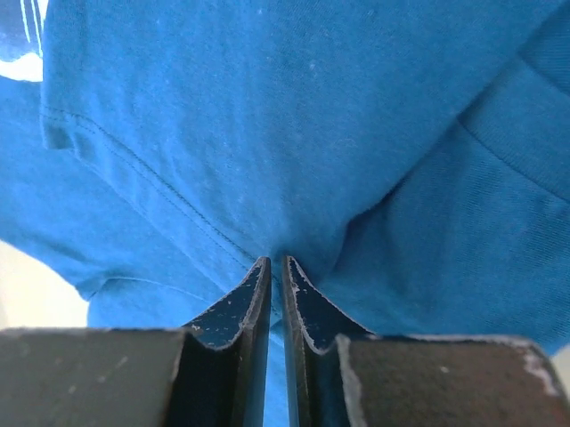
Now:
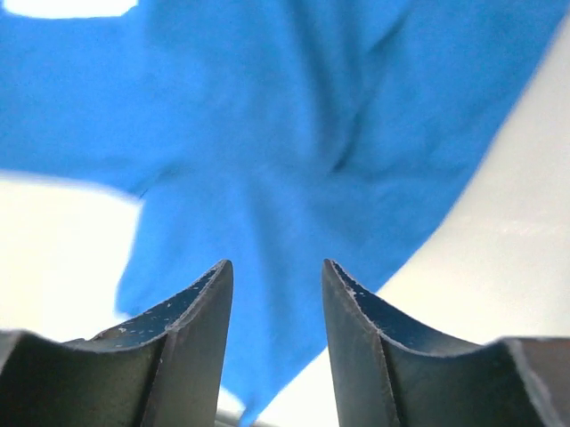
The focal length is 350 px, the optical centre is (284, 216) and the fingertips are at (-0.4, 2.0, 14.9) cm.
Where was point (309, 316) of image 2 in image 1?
out of view
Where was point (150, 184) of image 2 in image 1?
[99, 287]
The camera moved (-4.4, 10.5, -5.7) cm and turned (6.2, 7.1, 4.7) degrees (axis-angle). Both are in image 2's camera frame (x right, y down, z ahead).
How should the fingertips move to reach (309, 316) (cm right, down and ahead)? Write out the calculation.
Same point in image 1: out of view, so can't triangulate
Estimated depth ≈ 24.2 cm
Right of the camera = (x - centre x) × depth / focal length = (309 - 284) × 24.2 / 350 = 1.7 cm
Down from the camera = (y - centre y) × depth / focal length = (316 - 216) × 24.2 / 350 = 6.9 cm
Offset = (right, down, depth) - fingertips = (1.7, 6.9, 24.2) - (-0.4, 2.0, 14.9) = (2.1, 4.9, 9.3) cm
Would closing now pinch that exact spot? no
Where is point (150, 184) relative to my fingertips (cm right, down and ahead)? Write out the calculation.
Same point in image 1: (99, 287)
Lens distortion: small
Corrected for the turn = (99, 287) rotated by (-6.2, -7.1, -4.7) degrees = (41, 354)
Parallax in y = 354 - 184 = 170 px
Pixels from centre = 354 - 216 = 138 px
Depth = (focal length × move down - pixels from centre × move ahead) / parallax = (350 × 10.5 - 138 × (-5.7)) / 170 = (3675 - (-786.6)) / 170 = 4461.6 / 170 = 26.2 cm
Right of the camera = (x - centre x) × depth / focal length = (150 - 284) × 26.2 / 350 = -10.0 cm
Down from the camera = (y - centre y) × depth / focal length = (184 - 216) × 26.2 / 350 = -2.4 cm
Offset = (right, down, depth) - fingertips = (-10.0, -2.4, 26.2) - (-0.4, 2.0, 14.9) = (-9.6, -4.4, 11.3) cm
Would closing now pinch that exact spot? no
